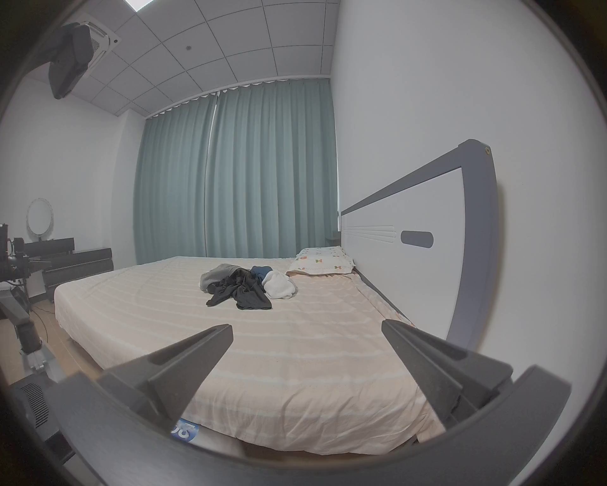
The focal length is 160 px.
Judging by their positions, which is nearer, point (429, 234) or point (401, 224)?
point (429, 234)

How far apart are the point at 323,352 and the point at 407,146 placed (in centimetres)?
61.4

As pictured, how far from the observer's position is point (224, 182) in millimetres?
1896

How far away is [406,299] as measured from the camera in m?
0.427

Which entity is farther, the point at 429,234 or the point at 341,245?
the point at 341,245

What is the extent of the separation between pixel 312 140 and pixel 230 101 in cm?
139.2

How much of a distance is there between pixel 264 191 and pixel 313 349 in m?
1.840

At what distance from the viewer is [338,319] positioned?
50.5cm

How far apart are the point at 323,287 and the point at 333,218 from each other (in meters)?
1.299

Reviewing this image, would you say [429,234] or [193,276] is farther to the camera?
[193,276]

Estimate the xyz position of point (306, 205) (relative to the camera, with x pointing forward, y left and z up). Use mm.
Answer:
(1924, -45, 452)

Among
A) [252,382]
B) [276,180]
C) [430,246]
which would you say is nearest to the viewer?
[252,382]

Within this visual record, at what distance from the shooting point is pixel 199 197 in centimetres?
191.9

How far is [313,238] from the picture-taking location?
2.011 metres

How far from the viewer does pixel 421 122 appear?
0.301 meters

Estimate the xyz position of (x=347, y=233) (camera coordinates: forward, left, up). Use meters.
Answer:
(1.280, -0.359, 0.075)

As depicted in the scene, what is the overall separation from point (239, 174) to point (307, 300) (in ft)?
6.024

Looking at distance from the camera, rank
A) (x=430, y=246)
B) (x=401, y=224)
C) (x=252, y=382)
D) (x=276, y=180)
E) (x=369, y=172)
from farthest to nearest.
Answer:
(x=276, y=180) → (x=369, y=172) → (x=401, y=224) → (x=430, y=246) → (x=252, y=382)

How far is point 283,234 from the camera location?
194.6 centimetres

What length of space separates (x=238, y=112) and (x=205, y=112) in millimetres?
583

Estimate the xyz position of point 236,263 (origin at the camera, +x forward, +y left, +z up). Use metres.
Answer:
(1.419, 0.607, -0.181)

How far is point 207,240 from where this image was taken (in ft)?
6.461

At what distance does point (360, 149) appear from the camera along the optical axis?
2.894 feet
